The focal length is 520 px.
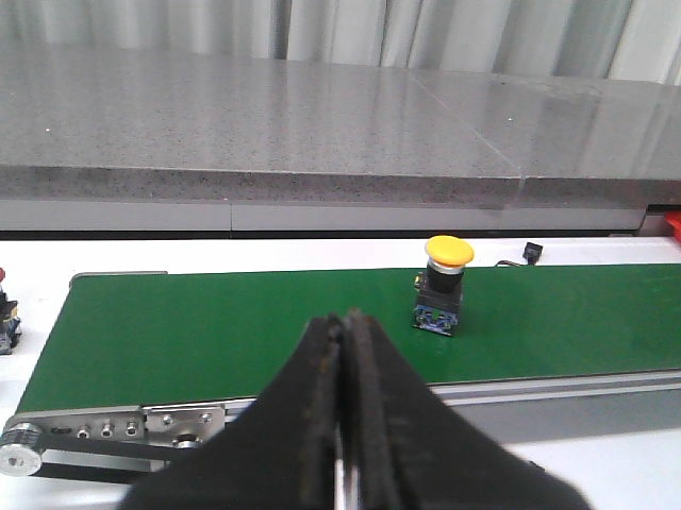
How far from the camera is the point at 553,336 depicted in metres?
0.44

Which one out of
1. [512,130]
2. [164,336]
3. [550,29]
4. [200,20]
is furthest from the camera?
[550,29]

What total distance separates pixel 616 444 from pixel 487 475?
1.474ft

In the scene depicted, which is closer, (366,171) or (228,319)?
(228,319)

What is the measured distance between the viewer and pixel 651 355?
424 millimetres

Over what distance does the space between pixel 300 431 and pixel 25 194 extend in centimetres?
63.0

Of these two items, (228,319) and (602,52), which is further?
(602,52)

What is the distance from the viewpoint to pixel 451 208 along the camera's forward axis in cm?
70.0

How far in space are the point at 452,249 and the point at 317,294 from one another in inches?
5.01

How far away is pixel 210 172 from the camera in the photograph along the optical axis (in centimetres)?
61.0

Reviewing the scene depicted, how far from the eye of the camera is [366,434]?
7.6 cm

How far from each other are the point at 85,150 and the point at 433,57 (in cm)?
88.7

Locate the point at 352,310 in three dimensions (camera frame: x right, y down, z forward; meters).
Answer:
(0.010, 0.068, 0.447)

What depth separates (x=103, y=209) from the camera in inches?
24.43

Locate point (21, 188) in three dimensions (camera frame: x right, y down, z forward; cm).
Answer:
(-35.5, -4.8, 58.5)

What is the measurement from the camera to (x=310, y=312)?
0.44 metres

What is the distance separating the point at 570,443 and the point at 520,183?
1.143 feet

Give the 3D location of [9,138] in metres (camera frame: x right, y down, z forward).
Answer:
(-0.398, -0.111, 0.629)

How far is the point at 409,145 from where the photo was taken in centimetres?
74.9

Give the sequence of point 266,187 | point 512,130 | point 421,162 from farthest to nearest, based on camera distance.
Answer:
1. point 512,130
2. point 421,162
3. point 266,187

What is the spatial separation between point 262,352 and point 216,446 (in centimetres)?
33.6

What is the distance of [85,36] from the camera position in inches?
43.65

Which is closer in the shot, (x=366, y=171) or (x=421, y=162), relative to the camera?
(x=366, y=171)
